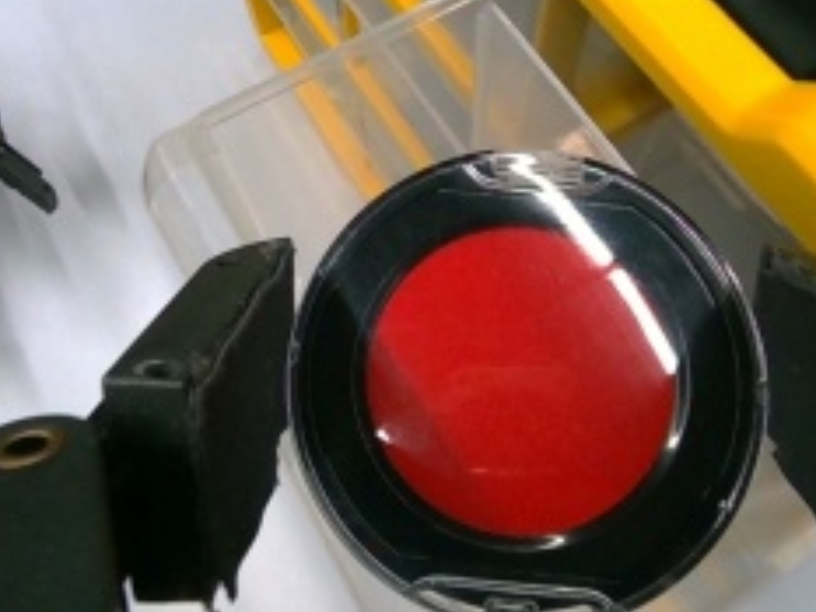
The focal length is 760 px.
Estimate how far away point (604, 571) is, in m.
0.076
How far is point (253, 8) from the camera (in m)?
0.472
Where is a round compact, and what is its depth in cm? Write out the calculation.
Location: (527, 400)
Endpoints: (292, 391), (761, 391)
Apparent span = 761 − 292 = 469 px
Real span ≈ 5.0 cm
Distance from the camera = focal length × real span / apparent span = 760 × 5.0 / 469 = 8.1 cm
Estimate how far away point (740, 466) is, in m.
0.078
